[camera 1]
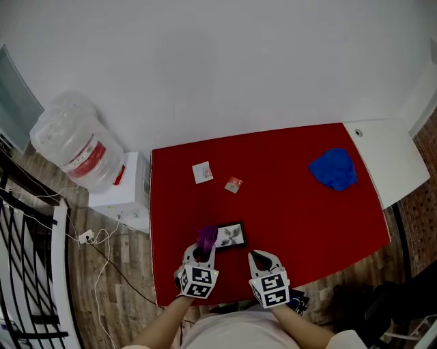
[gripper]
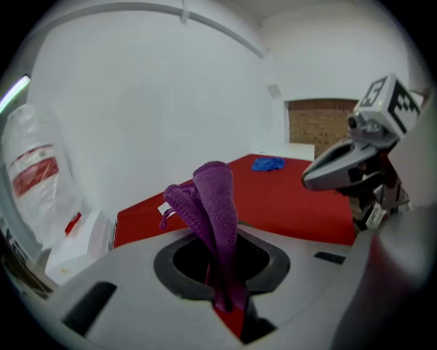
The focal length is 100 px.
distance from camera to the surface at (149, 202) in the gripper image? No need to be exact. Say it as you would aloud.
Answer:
Forty-six centimetres
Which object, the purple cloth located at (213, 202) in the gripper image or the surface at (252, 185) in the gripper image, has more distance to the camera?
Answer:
The surface at (252, 185) in the gripper image
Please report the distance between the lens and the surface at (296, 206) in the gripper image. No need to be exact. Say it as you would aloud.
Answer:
Thirty-two centimetres
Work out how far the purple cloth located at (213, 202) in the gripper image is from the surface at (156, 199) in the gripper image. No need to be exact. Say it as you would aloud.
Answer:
Fifty-four centimetres
